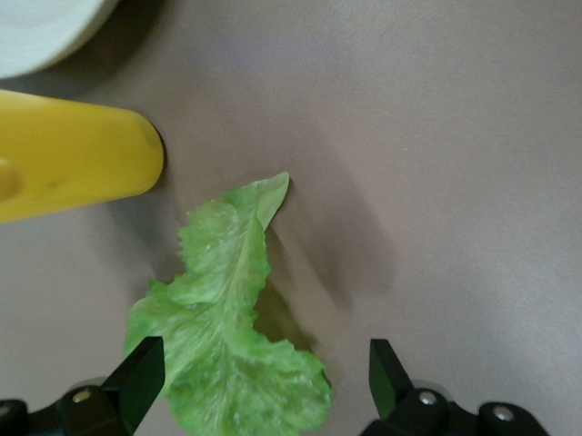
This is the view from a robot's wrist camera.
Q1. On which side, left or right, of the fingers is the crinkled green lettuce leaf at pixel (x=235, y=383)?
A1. Left.

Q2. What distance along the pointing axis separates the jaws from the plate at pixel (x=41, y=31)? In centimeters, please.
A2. ~4 centimeters.

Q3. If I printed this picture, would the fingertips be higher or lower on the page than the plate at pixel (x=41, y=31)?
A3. Lower.

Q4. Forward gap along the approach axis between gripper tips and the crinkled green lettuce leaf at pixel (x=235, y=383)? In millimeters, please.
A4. ~26 millimeters.

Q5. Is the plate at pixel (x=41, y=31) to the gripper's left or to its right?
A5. Left.

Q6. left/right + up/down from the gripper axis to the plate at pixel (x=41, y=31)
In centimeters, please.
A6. Left by 12 centimeters / up by 15 centimeters.

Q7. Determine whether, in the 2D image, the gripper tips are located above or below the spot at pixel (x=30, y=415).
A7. Above.

